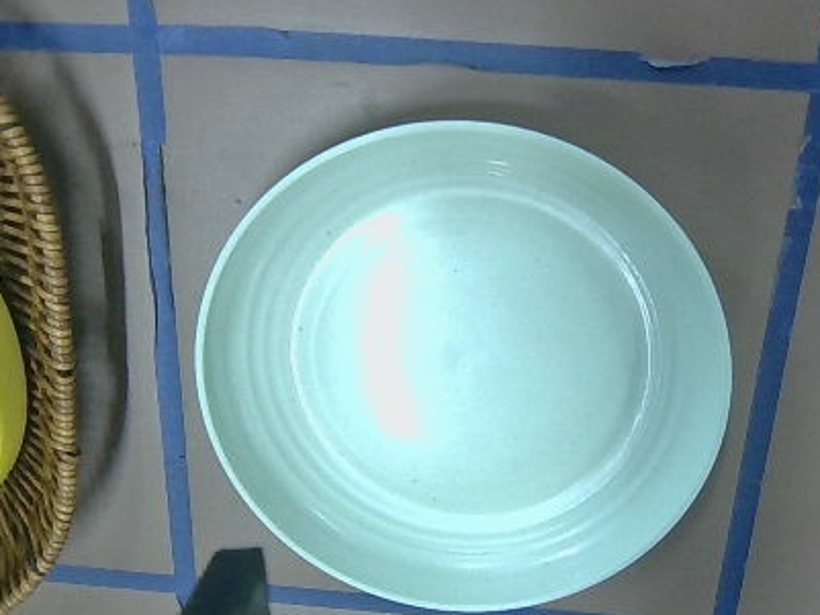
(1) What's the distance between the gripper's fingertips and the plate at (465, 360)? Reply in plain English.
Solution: 21.0 cm, roughly.
